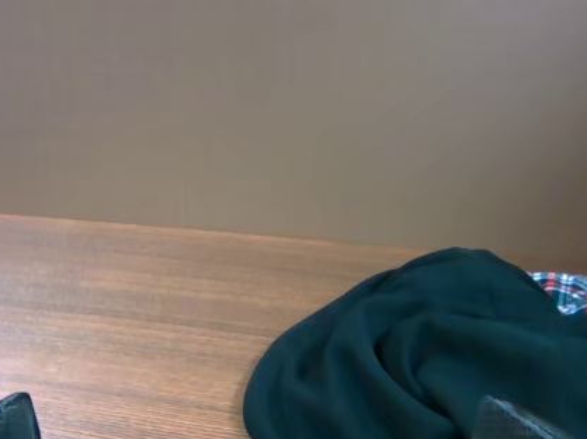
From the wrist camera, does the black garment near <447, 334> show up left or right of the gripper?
right

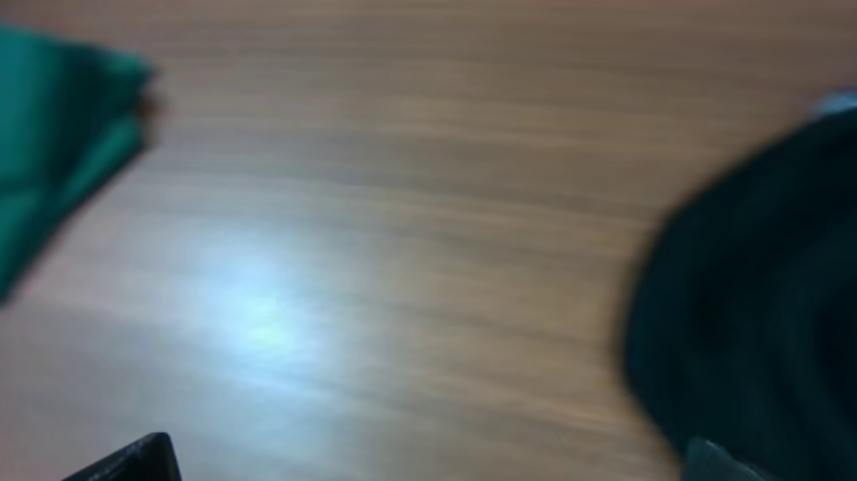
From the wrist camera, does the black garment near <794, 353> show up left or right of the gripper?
right

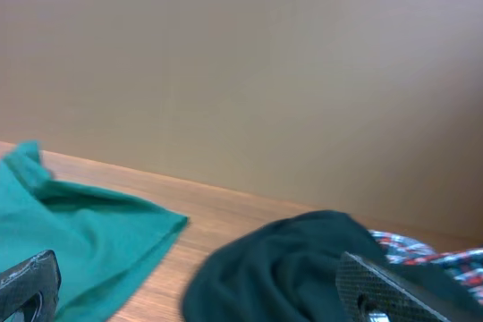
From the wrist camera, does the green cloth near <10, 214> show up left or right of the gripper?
left

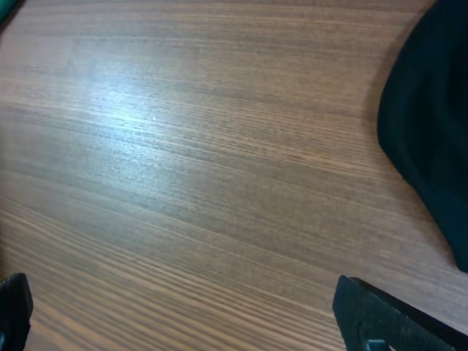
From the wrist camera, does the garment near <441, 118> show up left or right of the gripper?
right

